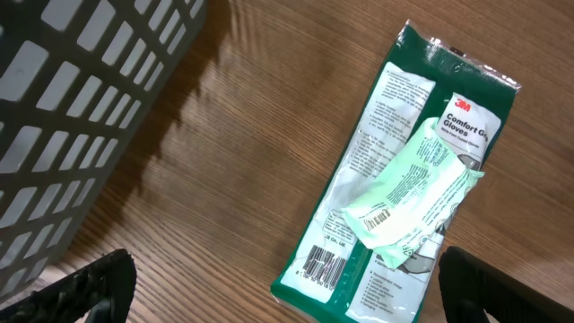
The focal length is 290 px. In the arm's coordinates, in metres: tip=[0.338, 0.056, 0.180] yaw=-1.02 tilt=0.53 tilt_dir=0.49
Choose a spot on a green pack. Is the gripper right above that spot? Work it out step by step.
Green pack: pixel (337, 283)
Going straight down, the gripper lands at: (280, 211)
Offset right in the picture ~ 0.054 m
Offset up in the picture ~ -0.066 m
Picture right, in the arm's axes = (cos(yaw), sin(yaw)) = (cos(-1.02), sin(-1.02)) = (0.523, -0.852)
Picture up, in the arm's axes = (-sin(yaw), cos(yaw)) = (0.852, 0.523)
Move = offset right * picture right + offset up * picture up = 0.054 * (0.523, -0.852) + (-0.066) * (0.852, 0.523) = (-0.028, -0.081) m
Target = tip + move = (0.338, 0.056) + (-0.028, -0.081) = (0.310, -0.025) m
Length of the move = sqrt((-0.028)**2 + (-0.081)**2) = 0.086 m
Lined up (within 0.02 m)? 0.086 >= 0.02, so no
